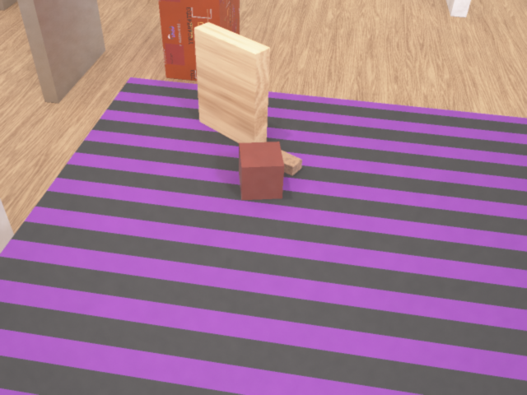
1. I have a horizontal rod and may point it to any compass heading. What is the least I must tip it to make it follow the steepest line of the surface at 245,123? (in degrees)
90 deg
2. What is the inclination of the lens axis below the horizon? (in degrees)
40 deg
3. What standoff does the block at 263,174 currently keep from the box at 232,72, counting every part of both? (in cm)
4.2 cm
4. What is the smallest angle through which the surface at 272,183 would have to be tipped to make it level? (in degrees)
90 deg
